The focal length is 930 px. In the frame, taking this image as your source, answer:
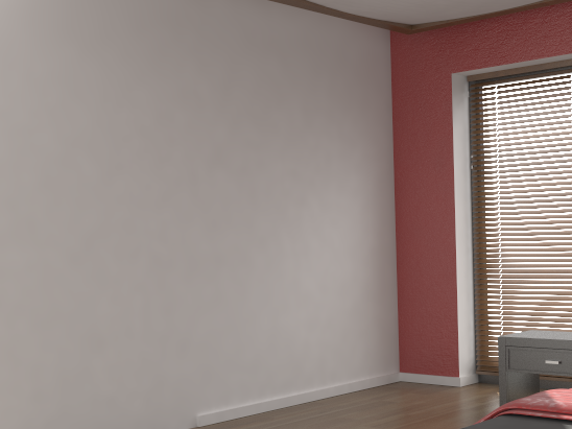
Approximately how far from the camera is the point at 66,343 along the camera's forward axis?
4.54m

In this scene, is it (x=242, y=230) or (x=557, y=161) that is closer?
(x=242, y=230)

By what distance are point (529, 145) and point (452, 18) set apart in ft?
3.24

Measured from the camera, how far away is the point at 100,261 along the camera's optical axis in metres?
4.71

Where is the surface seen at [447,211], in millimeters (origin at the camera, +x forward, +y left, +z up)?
(6229, -1089, 20)

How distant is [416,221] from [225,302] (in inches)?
67.6

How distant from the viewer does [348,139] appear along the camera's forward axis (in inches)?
243

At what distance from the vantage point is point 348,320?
6.11 m

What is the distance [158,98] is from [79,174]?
0.66 meters

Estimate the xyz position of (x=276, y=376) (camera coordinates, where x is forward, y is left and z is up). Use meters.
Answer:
(5.59, 0.06, -0.98)

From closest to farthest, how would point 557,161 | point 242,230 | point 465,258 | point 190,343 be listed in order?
1. point 190,343
2. point 242,230
3. point 557,161
4. point 465,258

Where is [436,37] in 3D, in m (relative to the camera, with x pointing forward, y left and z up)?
(6.30, -1.02, 1.19)

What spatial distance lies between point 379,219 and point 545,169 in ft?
3.85

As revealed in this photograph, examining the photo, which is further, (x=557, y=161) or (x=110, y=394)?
(x=557, y=161)

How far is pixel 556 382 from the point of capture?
19.3 feet

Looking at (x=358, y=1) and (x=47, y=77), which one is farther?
(x=358, y=1)

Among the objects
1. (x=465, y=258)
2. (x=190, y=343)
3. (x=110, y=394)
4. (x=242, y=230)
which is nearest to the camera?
(x=110, y=394)

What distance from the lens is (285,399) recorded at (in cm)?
561

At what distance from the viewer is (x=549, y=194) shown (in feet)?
19.4

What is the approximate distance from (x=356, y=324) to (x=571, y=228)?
153cm

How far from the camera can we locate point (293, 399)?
18.6 ft

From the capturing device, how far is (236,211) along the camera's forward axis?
5410 millimetres

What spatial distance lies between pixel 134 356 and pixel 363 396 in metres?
1.75
